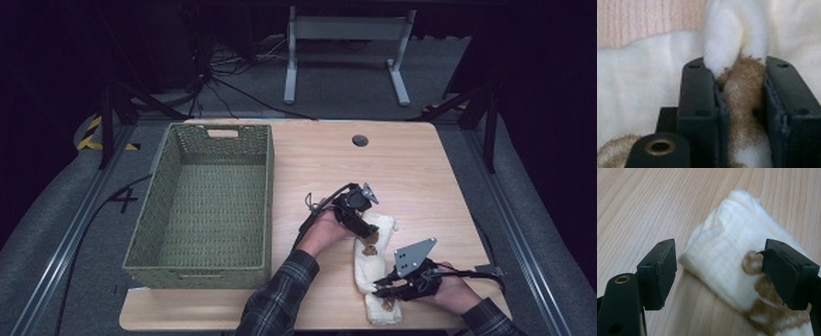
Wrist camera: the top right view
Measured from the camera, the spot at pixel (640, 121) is 93 mm away.
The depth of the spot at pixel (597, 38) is 130 mm.
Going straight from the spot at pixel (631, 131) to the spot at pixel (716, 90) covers 26 mm.
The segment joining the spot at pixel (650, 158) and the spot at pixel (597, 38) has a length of 79 mm.
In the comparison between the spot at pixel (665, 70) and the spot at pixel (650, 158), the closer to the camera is the spot at pixel (650, 158).
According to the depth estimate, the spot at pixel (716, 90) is 80 mm from the camera.
